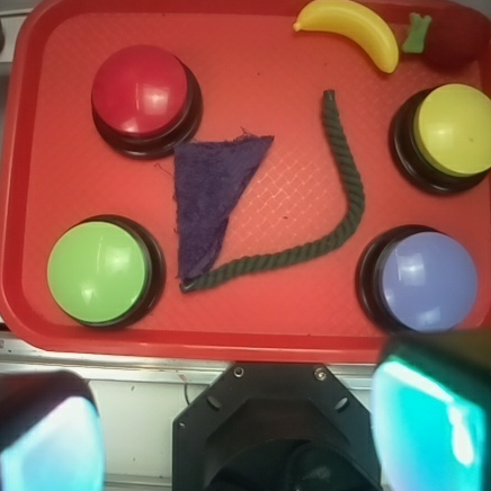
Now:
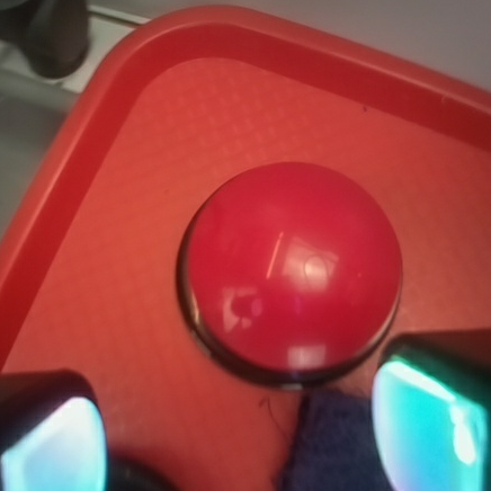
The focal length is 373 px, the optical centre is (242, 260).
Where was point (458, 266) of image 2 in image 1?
[232, 75]
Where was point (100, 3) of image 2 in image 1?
[5, 9]
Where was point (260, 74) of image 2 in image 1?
[103, 16]
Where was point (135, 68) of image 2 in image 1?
[36, 35]
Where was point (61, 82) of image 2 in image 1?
out of view
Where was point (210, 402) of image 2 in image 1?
[135, 180]
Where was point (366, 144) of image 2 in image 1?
[169, 32]
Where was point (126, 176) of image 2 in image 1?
[53, 93]
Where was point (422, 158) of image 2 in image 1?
[200, 29]
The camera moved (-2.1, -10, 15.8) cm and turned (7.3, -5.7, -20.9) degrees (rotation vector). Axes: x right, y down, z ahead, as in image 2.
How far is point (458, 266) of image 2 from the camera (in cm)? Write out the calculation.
Same point in image 1: (232, 75)
Lens distortion: too large to triangulate
Depth ≈ 15.0 cm
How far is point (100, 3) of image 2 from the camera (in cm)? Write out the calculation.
Same point in image 1: (5, 9)
Lens distortion: too large to triangulate
Depth ≈ 18.8 cm
